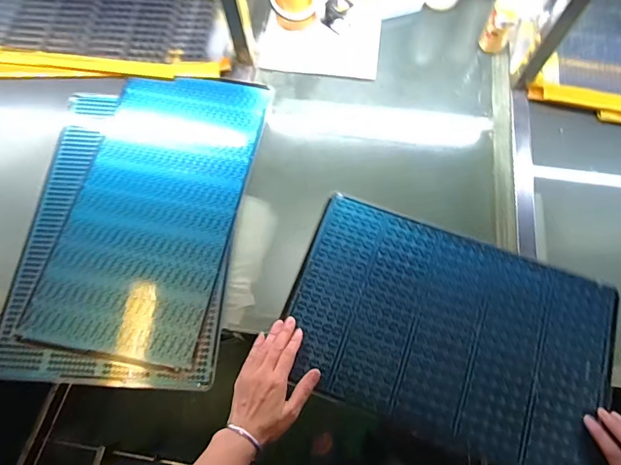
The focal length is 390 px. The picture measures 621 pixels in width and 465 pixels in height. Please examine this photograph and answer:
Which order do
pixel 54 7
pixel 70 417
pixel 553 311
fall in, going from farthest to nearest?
pixel 70 417, pixel 54 7, pixel 553 311

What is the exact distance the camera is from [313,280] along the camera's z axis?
591 mm

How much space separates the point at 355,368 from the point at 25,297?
0.496m

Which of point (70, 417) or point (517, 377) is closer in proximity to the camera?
point (517, 377)

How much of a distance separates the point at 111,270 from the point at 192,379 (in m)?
0.209

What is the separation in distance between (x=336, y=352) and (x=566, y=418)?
32.8cm

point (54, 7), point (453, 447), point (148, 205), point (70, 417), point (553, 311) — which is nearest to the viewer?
point (453, 447)

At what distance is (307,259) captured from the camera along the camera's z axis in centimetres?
60.6

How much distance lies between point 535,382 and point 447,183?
0.323 metres

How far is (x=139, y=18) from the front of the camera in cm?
77.9

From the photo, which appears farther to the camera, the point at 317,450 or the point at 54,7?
the point at 317,450

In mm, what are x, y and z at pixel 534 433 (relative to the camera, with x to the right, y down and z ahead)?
(304, 273, 510)

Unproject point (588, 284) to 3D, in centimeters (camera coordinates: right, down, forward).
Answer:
(43.3, 8.1, 57.9)

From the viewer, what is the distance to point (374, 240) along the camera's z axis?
1.998 feet

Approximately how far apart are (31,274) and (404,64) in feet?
2.397

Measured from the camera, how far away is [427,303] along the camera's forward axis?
574mm

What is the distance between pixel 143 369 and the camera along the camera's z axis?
0.558 meters

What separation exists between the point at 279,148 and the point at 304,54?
20.9 centimetres

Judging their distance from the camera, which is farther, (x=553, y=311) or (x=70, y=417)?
(x=70, y=417)

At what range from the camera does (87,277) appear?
23.68 inches

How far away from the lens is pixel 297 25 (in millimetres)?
764

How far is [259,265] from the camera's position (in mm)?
621

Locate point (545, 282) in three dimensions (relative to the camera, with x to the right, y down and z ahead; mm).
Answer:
(365, 78, 582)
